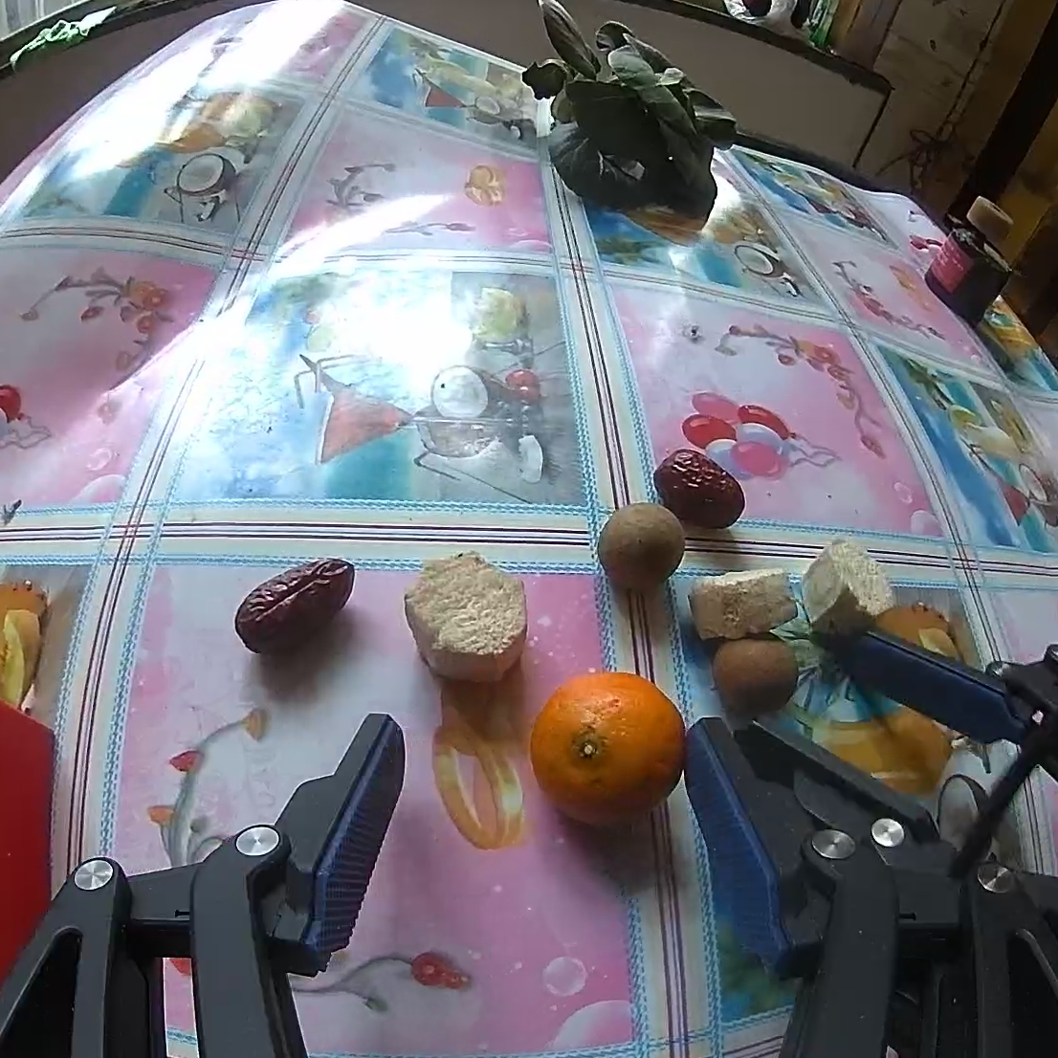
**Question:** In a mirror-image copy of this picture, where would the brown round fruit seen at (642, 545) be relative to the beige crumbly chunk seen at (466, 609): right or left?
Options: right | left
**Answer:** left

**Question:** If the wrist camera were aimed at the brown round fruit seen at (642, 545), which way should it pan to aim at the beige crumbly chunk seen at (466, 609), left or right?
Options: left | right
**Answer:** left

